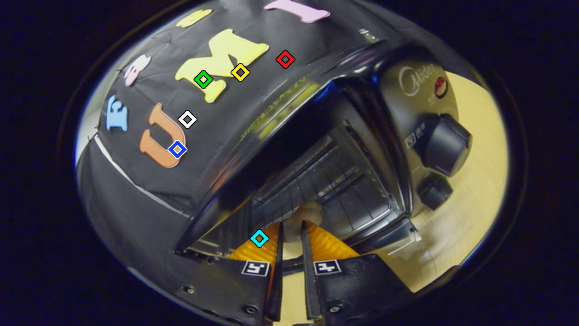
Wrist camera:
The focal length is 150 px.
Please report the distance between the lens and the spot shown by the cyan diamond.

About 10.3 centimetres.

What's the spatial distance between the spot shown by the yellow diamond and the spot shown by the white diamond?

About 31.3 centimetres.

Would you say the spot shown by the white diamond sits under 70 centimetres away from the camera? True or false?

True.

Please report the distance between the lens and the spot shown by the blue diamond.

About 51.7 centimetres.

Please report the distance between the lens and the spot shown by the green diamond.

About 40.7 centimetres.

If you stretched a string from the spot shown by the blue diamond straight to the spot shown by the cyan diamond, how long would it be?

About 66.6 centimetres.

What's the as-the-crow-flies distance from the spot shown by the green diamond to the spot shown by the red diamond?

About 34.2 centimetres.

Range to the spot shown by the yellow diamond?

About 41.7 centimetres.

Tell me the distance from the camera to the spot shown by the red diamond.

About 39.8 centimetres.

